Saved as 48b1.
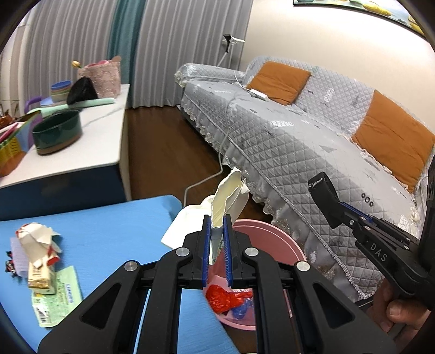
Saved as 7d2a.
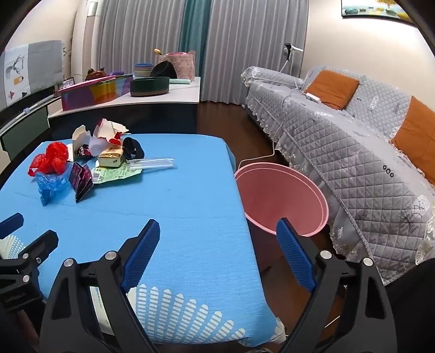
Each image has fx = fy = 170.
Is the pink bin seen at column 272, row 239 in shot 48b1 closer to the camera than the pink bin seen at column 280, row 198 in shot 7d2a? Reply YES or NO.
YES.
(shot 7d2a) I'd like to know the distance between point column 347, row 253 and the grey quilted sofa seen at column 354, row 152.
Approximately 369 millimeters.
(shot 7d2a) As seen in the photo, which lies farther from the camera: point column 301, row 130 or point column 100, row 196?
Point column 301, row 130.
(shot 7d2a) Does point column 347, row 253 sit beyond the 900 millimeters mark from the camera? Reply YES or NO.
NO.
